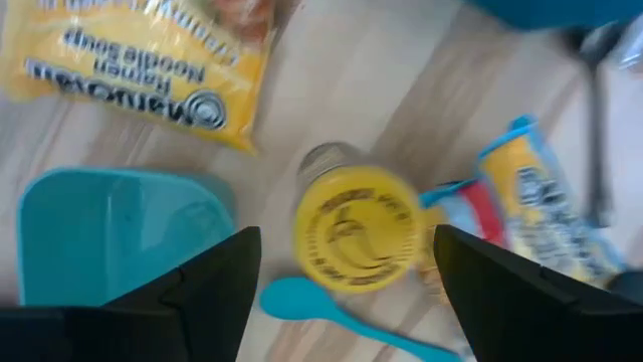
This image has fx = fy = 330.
how much distance between gripper fingers and the yellow-lidded jar at pixel <358, 230>
Answer: 0.5 centimetres
